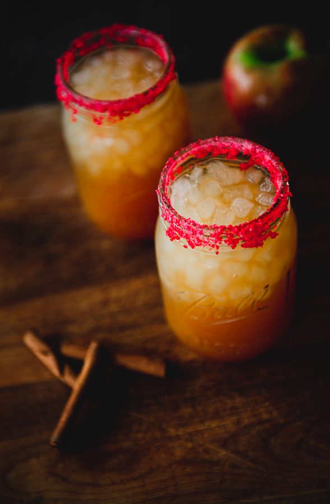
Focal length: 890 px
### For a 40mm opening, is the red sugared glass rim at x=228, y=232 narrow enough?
Nope

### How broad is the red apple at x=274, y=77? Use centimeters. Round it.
Approximately 8cm

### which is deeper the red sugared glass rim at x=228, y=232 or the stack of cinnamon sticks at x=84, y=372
The stack of cinnamon sticks

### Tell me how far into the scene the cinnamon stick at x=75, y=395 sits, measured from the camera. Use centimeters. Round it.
Approximately 55cm

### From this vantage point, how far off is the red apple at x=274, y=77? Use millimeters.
Approximately 636mm

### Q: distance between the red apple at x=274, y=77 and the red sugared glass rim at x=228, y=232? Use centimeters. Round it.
Approximately 21cm

